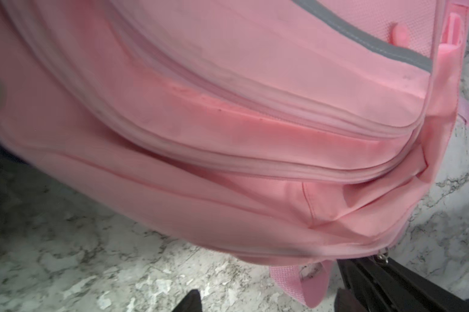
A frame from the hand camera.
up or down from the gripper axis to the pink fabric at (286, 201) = up
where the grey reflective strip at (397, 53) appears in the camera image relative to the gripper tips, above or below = above
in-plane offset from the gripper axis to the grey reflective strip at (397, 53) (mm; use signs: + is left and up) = -84, 98
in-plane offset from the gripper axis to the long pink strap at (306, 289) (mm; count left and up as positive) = -37, -64
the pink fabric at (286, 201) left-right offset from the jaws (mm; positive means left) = -14
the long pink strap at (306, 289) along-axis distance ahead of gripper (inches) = 2.0
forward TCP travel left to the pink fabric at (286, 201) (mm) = 37
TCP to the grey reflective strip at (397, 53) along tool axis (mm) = 84
